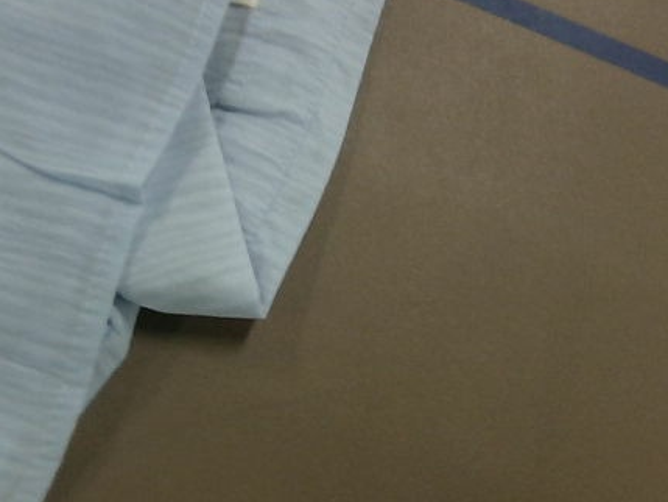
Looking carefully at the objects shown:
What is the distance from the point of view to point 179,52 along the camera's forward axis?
0.234 meters

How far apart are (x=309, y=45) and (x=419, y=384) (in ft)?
0.383

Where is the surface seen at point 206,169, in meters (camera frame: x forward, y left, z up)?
(0.227, 0.040, 0.026)

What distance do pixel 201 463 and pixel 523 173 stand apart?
0.144 metres

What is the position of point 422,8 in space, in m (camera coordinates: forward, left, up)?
(0.260, -0.031, 0.084)

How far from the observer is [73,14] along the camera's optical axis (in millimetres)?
228

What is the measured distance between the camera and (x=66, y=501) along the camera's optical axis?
0.638 feet

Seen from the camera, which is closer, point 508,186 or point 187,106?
point 187,106

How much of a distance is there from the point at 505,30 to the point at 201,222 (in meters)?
0.130

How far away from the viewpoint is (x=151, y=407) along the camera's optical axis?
0.206 meters

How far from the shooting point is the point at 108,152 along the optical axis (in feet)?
0.722

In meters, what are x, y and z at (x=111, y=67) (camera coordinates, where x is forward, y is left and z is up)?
(0.227, 0.071, 0.058)

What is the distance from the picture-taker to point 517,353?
237mm

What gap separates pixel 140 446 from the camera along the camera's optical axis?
20.3 cm

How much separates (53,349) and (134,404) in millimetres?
28

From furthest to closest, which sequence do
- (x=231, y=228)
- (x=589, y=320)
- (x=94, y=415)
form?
(x=589, y=320), (x=231, y=228), (x=94, y=415)

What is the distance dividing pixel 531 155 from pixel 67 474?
7.16 inches

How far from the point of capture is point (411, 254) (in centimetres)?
23.7

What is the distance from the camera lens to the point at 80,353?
203 mm

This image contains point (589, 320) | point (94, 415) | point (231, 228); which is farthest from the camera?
point (589, 320)

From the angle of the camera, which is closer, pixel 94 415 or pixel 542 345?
pixel 94 415

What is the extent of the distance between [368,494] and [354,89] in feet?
0.429

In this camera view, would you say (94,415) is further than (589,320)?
No
